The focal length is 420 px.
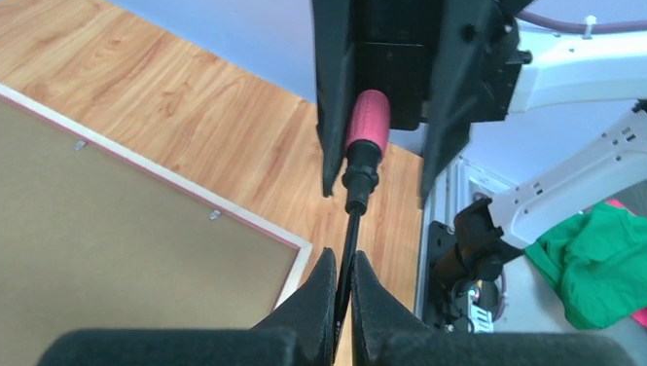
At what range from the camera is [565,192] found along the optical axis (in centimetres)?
44.7

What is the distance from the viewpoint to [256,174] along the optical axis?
60.9cm

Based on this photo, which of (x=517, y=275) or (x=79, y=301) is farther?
(x=517, y=275)

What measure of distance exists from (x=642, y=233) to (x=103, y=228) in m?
0.93

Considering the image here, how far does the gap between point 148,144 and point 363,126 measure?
1.472ft

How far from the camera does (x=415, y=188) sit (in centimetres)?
75.5

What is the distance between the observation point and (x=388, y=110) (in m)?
0.23

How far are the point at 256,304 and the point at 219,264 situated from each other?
6.4 cm

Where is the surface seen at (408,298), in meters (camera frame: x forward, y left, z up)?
(0.574, -0.118, -0.161)

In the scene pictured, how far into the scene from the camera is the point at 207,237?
507 millimetres

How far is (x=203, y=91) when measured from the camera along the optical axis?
0.67 metres

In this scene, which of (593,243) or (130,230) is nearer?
(130,230)

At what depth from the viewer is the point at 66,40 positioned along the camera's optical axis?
63.0 cm

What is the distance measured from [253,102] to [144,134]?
0.19 metres

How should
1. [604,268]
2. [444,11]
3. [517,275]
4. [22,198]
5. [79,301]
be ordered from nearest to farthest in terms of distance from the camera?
[444,11]
[79,301]
[22,198]
[517,275]
[604,268]

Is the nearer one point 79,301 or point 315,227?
point 79,301

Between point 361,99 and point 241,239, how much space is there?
343 mm

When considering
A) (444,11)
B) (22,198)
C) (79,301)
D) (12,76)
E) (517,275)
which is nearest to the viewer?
(444,11)

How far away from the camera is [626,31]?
0.33 metres

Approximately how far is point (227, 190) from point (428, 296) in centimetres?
31.7

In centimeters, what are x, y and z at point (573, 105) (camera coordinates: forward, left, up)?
(72.2, -44.3, 13.7)

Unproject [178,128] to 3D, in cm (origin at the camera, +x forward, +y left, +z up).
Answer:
(60.7, 20.4, 7.6)

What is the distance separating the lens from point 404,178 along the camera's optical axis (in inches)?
28.88
